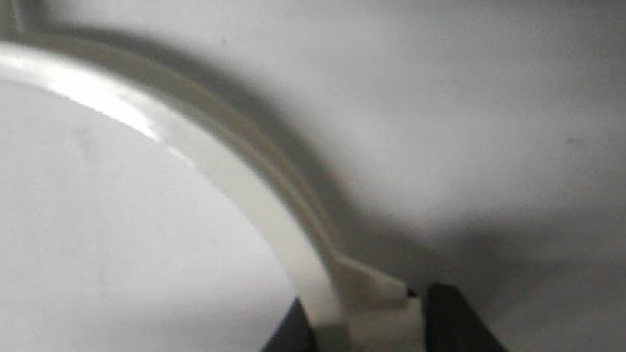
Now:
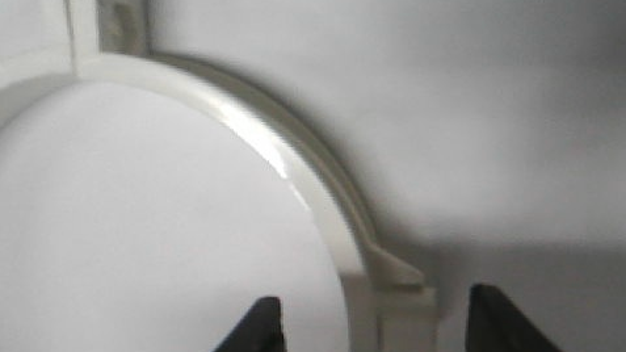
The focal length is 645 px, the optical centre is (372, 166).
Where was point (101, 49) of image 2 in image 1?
out of view
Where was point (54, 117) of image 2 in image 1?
out of view
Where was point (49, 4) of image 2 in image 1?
out of view
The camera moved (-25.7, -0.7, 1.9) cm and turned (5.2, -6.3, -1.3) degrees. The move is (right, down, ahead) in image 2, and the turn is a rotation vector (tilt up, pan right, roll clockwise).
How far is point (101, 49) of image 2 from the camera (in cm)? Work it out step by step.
Match in image 1: out of view, so can't triangulate
Estimated depth ≈ 12.6 cm
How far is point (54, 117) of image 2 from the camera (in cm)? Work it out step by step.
Match in image 1: out of view, so can't triangulate
Estimated depth ≈ 14.7 cm
